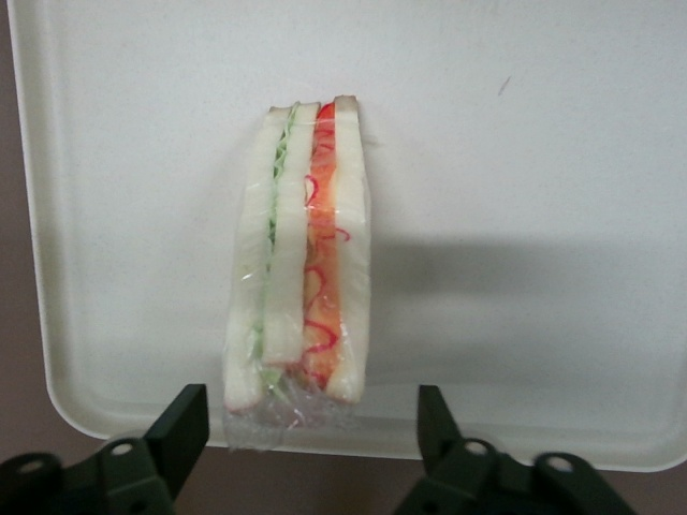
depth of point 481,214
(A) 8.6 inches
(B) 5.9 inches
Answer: A
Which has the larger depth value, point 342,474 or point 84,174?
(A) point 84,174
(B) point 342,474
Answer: B
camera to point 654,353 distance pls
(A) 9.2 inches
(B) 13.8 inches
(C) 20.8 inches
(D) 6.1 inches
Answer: A
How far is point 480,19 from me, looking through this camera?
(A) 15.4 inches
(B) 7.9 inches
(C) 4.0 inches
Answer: B
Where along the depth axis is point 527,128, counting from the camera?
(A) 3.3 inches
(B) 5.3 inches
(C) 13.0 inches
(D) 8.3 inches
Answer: D
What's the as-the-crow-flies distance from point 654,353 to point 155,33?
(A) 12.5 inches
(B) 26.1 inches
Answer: A
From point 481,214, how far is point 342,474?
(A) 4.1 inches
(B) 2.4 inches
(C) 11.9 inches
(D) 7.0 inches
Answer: D
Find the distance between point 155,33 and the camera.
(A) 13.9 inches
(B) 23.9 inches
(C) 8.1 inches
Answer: C
